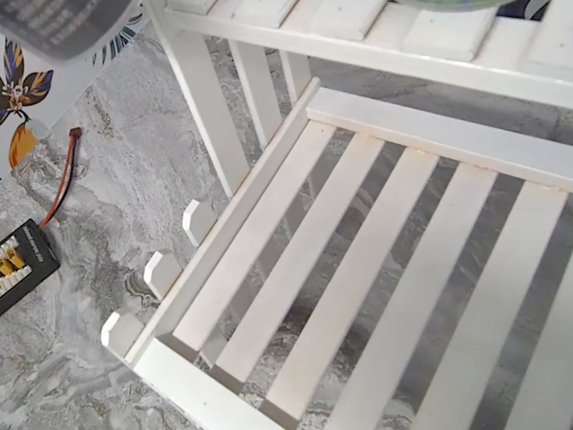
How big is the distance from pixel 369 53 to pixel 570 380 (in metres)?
0.169

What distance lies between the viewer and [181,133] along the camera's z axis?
55.5 centimetres

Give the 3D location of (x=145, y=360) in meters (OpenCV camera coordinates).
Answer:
(-0.077, 0.072, 0.264)

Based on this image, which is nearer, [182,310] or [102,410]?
[182,310]

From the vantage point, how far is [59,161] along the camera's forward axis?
0.564 metres

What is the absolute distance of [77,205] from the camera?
523mm

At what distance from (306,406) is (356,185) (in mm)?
126

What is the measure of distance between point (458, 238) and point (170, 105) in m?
0.392

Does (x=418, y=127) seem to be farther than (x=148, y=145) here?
No

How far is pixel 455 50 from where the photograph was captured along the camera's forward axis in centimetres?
15.5

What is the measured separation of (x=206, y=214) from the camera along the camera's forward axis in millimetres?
288

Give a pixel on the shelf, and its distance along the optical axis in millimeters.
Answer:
(504,263), 282 millimeters

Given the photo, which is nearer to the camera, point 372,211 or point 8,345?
point 372,211

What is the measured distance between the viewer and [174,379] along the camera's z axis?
257 mm

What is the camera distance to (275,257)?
34.8cm

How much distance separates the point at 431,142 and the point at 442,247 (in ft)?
0.211

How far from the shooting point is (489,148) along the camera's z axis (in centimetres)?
31.4

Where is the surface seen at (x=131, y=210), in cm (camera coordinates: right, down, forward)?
(-16.5, -0.4, 50.8)
